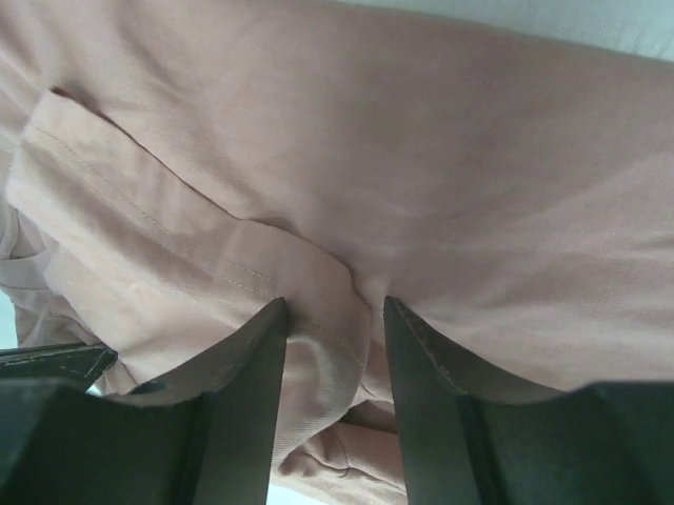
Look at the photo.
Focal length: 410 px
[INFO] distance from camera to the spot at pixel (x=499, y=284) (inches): 5.6
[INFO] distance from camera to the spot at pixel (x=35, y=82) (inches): 6.4
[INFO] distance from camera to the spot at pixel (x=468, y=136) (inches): 4.9
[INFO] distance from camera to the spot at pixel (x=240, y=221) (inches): 6.7
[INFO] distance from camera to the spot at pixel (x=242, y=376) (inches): 3.3
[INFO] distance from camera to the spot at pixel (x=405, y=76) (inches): 4.9
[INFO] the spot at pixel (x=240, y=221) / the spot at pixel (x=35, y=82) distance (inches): 3.9
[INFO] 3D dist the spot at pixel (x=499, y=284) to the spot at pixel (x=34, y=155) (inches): 7.3
